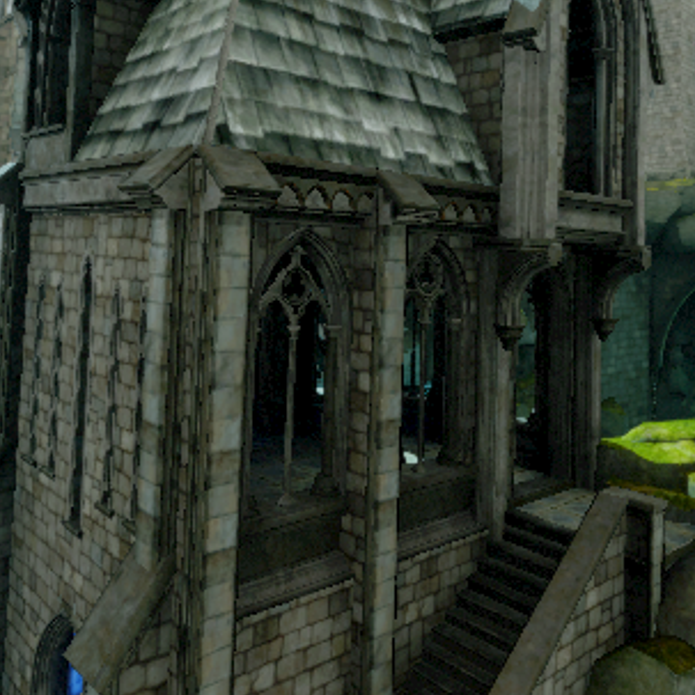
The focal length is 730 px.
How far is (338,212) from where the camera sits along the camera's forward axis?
11.5m

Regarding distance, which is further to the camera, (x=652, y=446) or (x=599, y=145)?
(x=652, y=446)

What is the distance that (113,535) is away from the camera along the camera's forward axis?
1222cm

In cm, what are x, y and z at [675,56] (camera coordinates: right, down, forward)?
(1971, -1764, 4249)

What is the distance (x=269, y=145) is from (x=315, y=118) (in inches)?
51.1

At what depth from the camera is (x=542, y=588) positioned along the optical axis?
14129 millimetres

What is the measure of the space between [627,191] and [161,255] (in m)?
11.0

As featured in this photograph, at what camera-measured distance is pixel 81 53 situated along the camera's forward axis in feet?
40.8

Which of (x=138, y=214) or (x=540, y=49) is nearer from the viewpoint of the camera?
(x=138, y=214)

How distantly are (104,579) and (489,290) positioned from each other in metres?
8.55

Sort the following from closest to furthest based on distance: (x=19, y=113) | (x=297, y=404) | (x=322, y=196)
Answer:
(x=322, y=196)
(x=297, y=404)
(x=19, y=113)

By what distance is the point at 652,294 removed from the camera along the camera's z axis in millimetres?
44041

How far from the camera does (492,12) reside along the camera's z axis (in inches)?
537

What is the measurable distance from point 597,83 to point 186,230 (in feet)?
34.8

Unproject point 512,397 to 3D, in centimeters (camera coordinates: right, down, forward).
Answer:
(342, 89, 1595)

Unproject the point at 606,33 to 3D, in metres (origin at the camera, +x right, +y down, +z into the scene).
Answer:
(5.73, -6.97, 15.45)

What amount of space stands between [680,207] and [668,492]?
2780 cm

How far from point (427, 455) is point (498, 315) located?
5.69 metres

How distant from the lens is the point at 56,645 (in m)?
14.5

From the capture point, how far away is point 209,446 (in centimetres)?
995

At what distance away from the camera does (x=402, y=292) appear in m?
12.3

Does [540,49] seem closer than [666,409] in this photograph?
Yes

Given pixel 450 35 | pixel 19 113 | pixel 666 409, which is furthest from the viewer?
pixel 666 409
